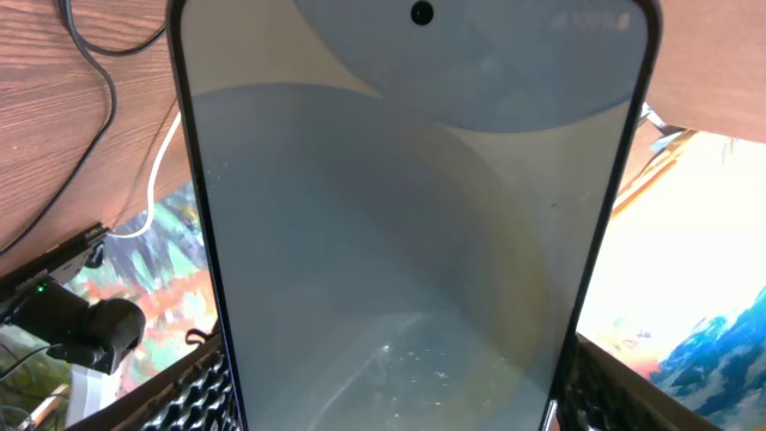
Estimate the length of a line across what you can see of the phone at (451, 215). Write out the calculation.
Actual size ≈ 7.4 cm
Edge pixels: (200, 215), (607, 215)
Apparent size = 607 - 200 = 407 px
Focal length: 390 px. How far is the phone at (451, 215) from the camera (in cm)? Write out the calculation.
Distance = focal length · actual size / apparent size = 390 · 7.4 / 407 = 7.1 cm
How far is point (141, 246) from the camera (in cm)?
112.3
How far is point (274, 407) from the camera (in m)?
0.088
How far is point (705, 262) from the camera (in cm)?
98.7
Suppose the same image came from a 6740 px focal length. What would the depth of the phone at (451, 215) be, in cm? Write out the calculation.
Distance = focal length · actual size / apparent size = 6740 · 7.4 / 407 = 122.5 cm
